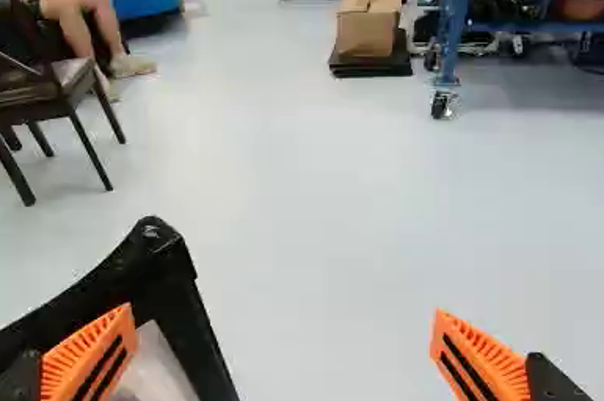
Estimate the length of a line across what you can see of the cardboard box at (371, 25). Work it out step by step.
Actual span: about 37.2 cm
Edge pixels: (338, 25), (397, 25)
Span in pixels = 397 - 338 = 59 px
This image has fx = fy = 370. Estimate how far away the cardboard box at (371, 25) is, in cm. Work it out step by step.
Depth = focal length * actual span / span in pixels = 370 * 37.2 / 59 = 233.3 cm
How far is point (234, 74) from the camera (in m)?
2.589
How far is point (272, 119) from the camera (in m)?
2.036
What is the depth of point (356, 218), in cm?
139.0
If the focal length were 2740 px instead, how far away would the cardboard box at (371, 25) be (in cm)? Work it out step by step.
Depth = focal length * actual span / span in pixels = 2740 * 37.2 / 59 = 1727.6 cm
